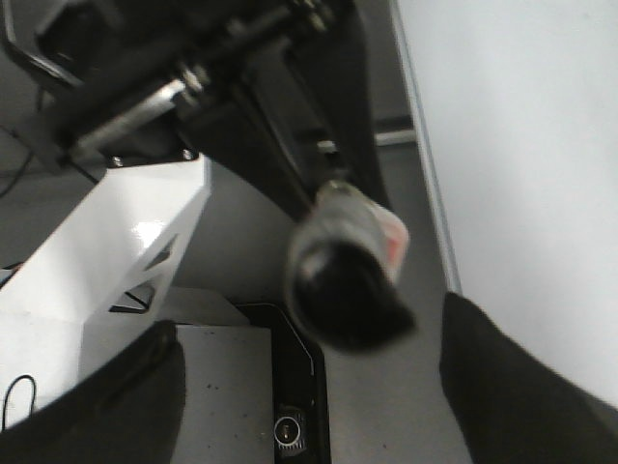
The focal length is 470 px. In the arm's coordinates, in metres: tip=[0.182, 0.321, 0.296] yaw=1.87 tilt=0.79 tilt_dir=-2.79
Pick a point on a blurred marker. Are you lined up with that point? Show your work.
Blurred marker: pixel (349, 266)
Going straight down, the gripper lands at: (318, 351)
Offset right in the picture ≈ 0.009 m
Offset up in the picture ≈ 0.011 m
Picture right, in the arm's axes = (cos(yaw), sin(yaw)) = (cos(1.87), sin(1.87)) = (-0.295, 0.956)
Picture up, in the arm's axes = (-sin(yaw), cos(yaw)) = (-0.956, -0.295)
Move = offset right × picture right + offset up × picture up = 0.009 × (-0.295, 0.956) + 0.011 × (-0.956, -0.295) = (-0.013, 0.005) m
New position = tip + move = (0.182, 0.321) + (-0.013, 0.005) = (0.169, 0.326) m
Distance to move = √((-0.013)² + 0.005²) = 0.014 m
Lined up (within 0.02 m)? 0.014 < 0.02, so yes
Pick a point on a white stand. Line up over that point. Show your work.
White stand: pixel (116, 242)
Going straight down, the gripper lands at: (318, 351)
Offset right in the picture ≈ -0.224 m
Offset up in the picture ≈ 0.172 m
Picture right, in the arm's axes = (cos(yaw), sin(yaw)) = (cos(1.87), sin(1.87)) = (-0.295, 0.956)
Picture up, in the arm's axes = (-sin(yaw), cos(yaw)) = (-0.956, -0.295)
Move = offset right × picture right + offset up × picture up = -0.224 × (-0.295, 0.956) + 0.172 × (-0.956, -0.295) = (-0.098, -0.265) m
New position = tip + move = (0.182, 0.321) + (-0.098, -0.265) = (0.084, 0.056) m
Distance to move = √((-0.098)² + (-0.265)²) = 0.283 m
Lined up to begin with (within 0.02 m)? 0.283 ≥ 0.02, so no
